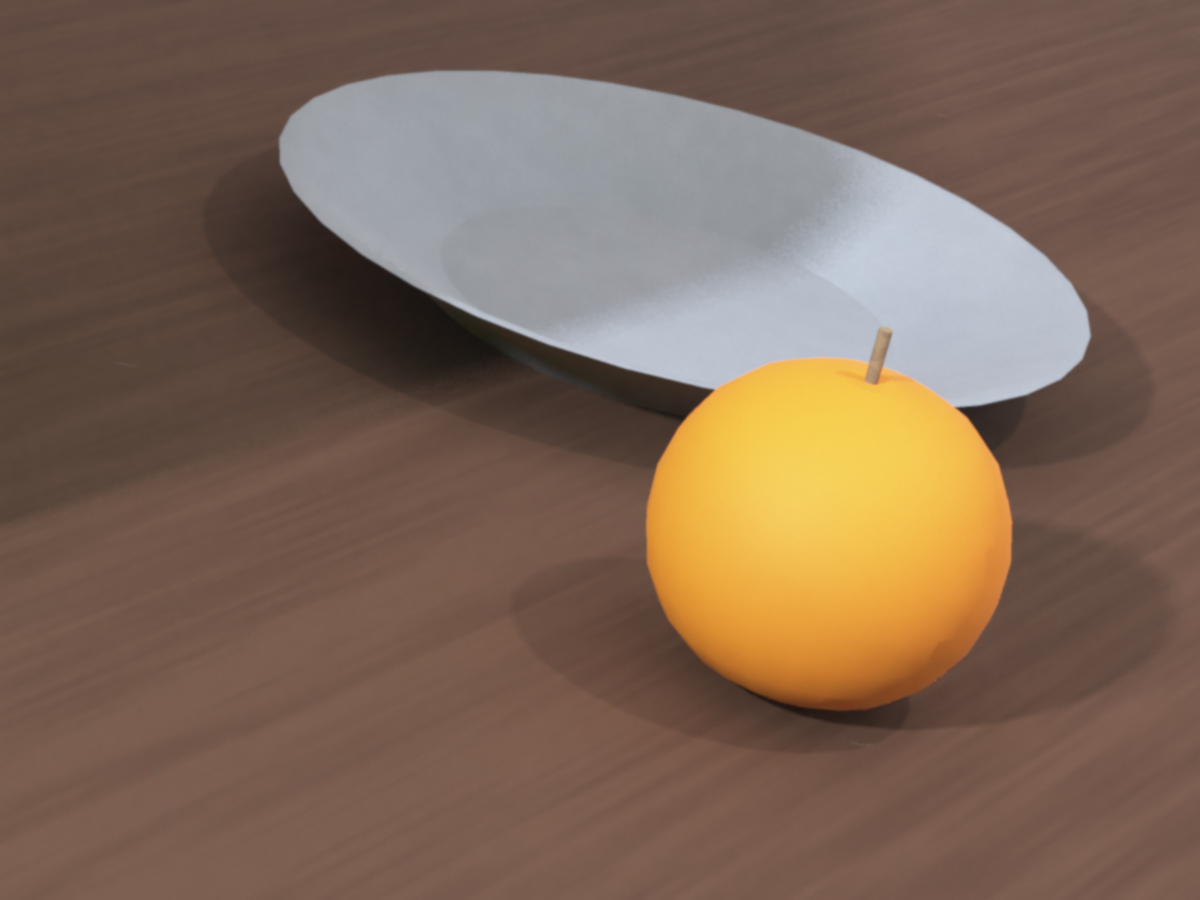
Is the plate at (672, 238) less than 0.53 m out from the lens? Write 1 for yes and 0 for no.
0

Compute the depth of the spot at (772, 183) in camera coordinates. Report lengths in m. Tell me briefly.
The spot at (772, 183) is at a depth of 0.845 m.

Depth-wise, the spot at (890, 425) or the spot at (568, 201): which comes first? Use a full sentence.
Of the two, the spot at (890, 425) and the spot at (568, 201), the one nearest the camera is the spot at (890, 425).

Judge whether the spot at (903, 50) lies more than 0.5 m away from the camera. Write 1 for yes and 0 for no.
1

